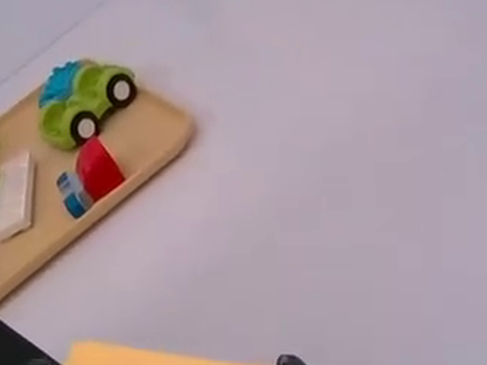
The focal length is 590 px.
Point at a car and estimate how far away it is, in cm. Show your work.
Location: (83, 92)
Edges: (41, 133), (117, 64)
Span in the image = √((117 - 41)² + (133 - 64)²) = 103 px
Real span ≈ 9.1 cm
Depth = focal length × real span / span in the image = 590 × 9.1 / 103 = 52.1 cm
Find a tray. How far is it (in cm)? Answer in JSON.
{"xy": [146, 134], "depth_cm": 48.2}
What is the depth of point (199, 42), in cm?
56.6
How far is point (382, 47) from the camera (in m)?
0.417
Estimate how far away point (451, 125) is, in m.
0.331
